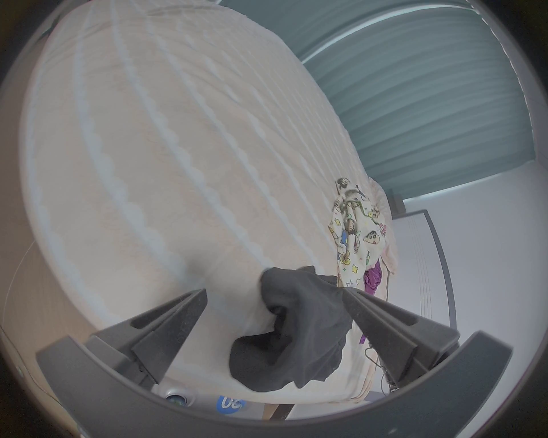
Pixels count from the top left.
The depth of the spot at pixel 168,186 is 12.5 cm.
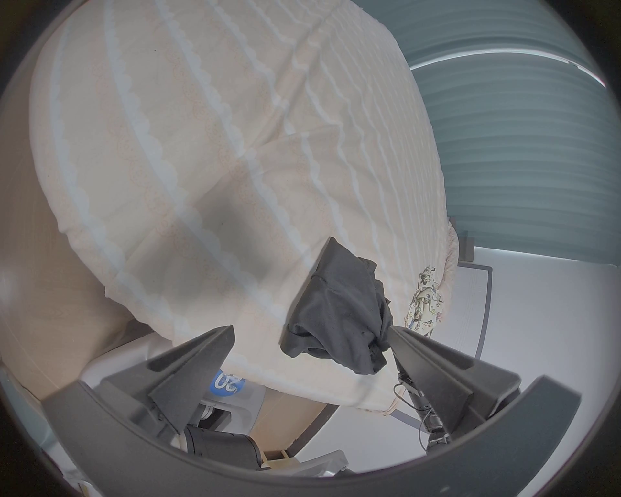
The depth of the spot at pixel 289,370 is 21.3 cm.
